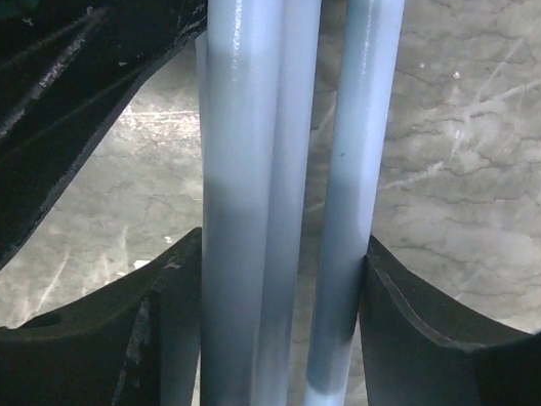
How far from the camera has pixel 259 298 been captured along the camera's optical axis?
3.92 inches

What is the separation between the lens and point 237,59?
0.256 feet

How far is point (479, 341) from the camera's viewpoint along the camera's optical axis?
2.42 inches

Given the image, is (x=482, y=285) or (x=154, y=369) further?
(x=482, y=285)

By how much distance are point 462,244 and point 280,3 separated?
0.345ft

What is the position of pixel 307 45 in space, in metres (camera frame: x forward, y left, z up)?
(0.096, -0.008, 0.035)

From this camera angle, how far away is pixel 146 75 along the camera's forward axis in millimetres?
91

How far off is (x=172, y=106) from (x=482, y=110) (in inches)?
3.69

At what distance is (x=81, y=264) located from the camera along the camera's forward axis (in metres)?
0.169

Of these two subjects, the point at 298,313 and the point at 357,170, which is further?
the point at 298,313

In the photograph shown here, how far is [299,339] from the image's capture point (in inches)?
6.68

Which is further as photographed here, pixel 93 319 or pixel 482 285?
pixel 482 285

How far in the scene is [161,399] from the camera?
96 mm

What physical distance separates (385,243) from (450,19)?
2.86 inches

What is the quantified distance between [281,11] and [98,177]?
0.320 feet

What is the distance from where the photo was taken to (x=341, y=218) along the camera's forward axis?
11.7 cm

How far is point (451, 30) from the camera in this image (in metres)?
0.119

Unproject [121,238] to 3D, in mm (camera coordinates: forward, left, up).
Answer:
(162, 52, -12)

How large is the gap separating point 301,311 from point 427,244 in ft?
0.169

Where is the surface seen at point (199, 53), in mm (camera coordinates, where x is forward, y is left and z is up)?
(126, 20, 42)

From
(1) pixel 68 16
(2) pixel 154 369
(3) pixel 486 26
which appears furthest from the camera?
(3) pixel 486 26

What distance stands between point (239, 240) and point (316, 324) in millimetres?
53

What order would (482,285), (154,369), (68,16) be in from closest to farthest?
(68,16)
(154,369)
(482,285)
